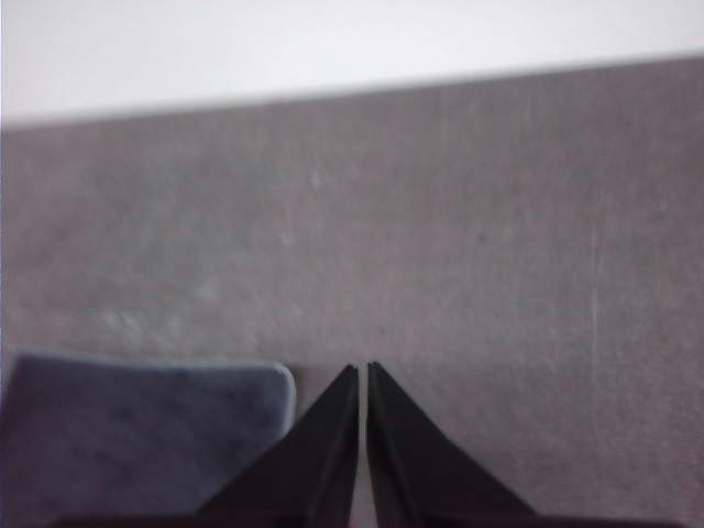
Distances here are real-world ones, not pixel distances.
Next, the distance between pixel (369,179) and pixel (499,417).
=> 11.2 inches
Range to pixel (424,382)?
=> 14.5 inches
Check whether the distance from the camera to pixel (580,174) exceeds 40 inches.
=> No
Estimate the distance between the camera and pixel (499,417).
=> 13.5 inches
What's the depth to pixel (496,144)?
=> 21.2 inches
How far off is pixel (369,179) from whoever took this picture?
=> 20.9 inches
